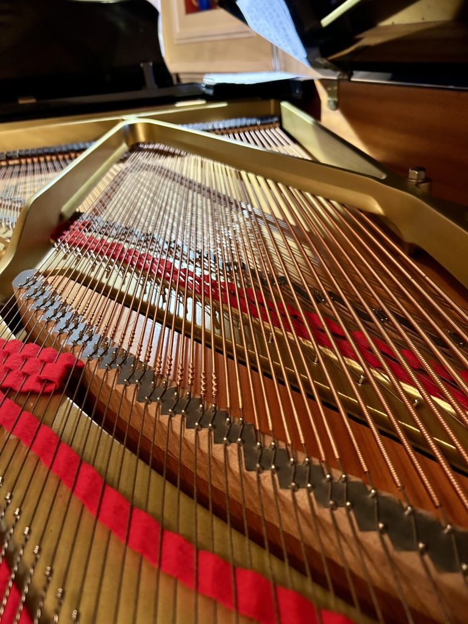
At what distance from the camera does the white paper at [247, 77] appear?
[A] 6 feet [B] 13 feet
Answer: [A]
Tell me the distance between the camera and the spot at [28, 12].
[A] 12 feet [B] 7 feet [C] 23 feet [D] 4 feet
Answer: [B]
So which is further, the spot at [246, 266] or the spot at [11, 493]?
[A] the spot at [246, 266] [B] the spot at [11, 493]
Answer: [A]
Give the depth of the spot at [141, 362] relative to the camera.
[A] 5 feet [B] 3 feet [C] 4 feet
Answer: [C]
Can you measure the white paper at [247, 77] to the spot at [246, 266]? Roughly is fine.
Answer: 3 feet
